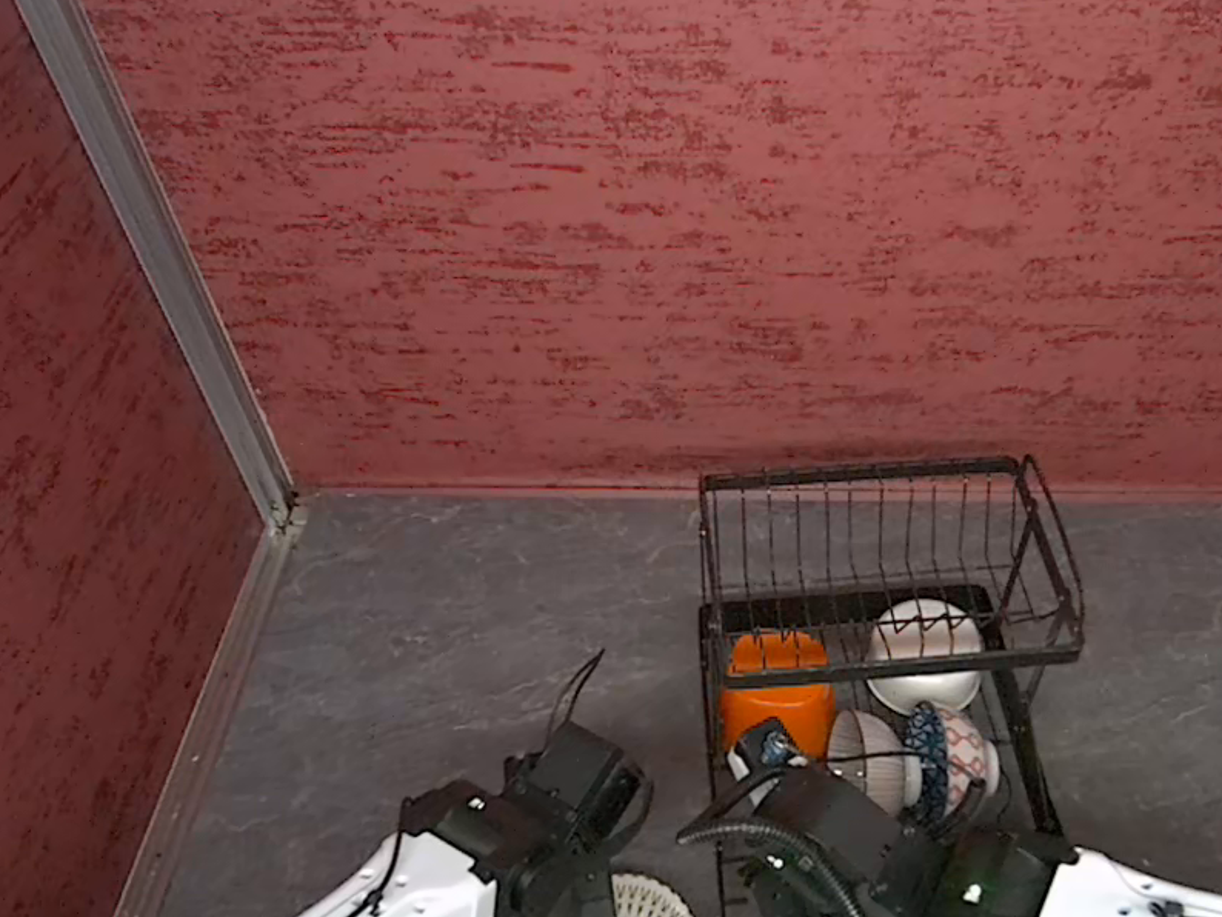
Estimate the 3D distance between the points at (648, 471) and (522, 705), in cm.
32.7
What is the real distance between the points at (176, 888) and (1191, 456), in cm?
108.7
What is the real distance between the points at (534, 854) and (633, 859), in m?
0.365
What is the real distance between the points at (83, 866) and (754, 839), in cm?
66.1
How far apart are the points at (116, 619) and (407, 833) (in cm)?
57.1
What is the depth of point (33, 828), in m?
0.861
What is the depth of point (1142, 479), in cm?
125.4
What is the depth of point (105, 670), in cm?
95.4
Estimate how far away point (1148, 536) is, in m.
1.220
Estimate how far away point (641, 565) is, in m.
1.180
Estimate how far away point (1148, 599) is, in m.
1.156
